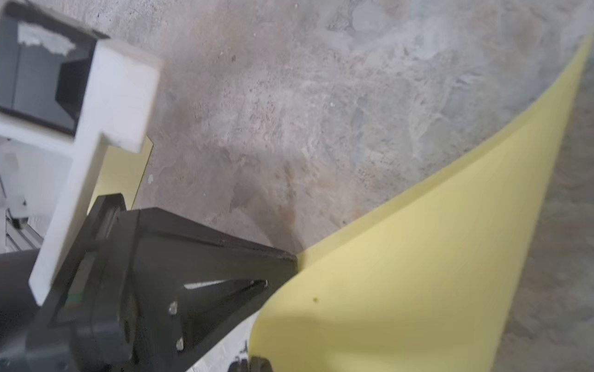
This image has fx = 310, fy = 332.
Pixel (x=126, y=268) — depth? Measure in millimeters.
111 millimeters, roughly.
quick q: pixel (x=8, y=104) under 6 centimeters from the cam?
No.
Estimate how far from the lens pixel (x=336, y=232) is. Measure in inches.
It's roughly 6 inches from the lens.
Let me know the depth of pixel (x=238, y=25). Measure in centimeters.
Depth: 19 centimeters.
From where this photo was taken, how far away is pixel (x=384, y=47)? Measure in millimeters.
I'd say 146 millimeters.
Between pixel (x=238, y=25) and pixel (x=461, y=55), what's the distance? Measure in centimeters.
About 12 centimeters, straight-line.
